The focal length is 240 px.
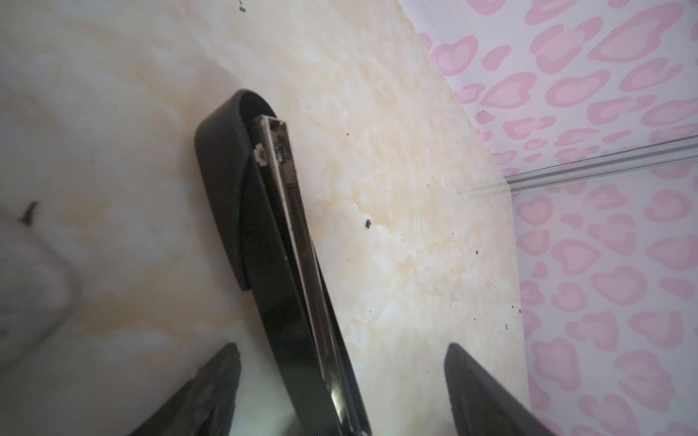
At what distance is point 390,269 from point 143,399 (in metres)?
0.150

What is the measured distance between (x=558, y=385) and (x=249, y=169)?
2.336 feet

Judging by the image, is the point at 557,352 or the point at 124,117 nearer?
the point at 124,117

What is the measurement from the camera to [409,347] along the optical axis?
193 millimetres

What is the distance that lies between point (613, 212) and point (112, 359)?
0.766 meters

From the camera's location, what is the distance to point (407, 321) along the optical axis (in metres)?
0.194

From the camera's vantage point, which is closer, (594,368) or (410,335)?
(410,335)

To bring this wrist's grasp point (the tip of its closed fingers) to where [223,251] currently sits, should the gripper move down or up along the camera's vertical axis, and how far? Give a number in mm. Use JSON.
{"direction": "up", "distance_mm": 38}

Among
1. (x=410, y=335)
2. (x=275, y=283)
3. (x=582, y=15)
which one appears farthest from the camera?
(x=582, y=15)

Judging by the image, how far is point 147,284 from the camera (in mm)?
82

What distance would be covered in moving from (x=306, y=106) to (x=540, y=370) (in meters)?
0.689

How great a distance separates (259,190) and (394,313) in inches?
5.61

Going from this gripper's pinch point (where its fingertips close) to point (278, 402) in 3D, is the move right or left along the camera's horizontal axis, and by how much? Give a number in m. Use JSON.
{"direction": "left", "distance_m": 0.027}

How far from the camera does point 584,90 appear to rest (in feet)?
1.234

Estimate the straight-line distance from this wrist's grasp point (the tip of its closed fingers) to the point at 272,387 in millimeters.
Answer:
39

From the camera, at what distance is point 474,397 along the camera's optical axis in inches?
2.87

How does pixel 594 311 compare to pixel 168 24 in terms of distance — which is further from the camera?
pixel 594 311

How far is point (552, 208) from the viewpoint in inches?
22.47

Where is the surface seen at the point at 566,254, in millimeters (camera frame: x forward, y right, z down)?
(536, 498, 76)

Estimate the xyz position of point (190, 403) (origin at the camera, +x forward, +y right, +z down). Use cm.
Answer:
(6.7, -4.1, 4.7)

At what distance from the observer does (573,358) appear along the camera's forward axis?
0.491 meters

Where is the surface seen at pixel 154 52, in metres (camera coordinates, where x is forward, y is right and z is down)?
(0.092, -0.070, -0.058)

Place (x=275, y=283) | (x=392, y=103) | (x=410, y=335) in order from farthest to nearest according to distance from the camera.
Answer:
(x=392, y=103) → (x=410, y=335) → (x=275, y=283)

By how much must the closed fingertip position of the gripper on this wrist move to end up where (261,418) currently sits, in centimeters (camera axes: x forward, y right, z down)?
(1.0, -3.3, 2.9)

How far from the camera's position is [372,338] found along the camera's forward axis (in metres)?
0.162

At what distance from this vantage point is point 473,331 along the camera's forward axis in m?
0.300
